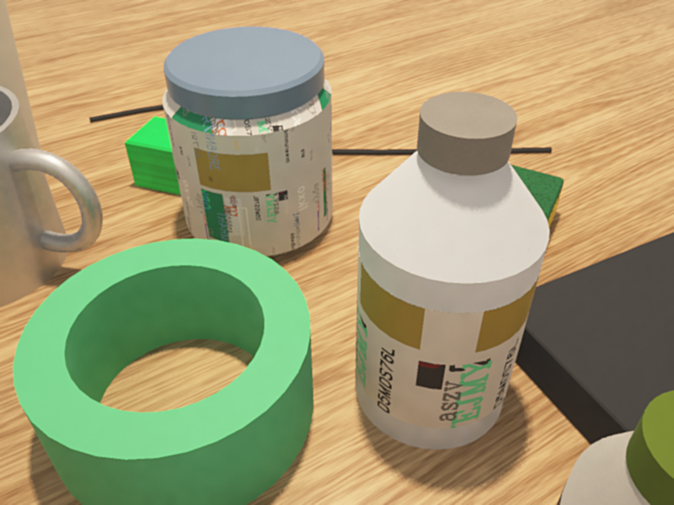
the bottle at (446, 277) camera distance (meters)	0.200
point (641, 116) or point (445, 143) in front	point (445, 143)
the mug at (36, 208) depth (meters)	0.320
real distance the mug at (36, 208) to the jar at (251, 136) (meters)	0.118
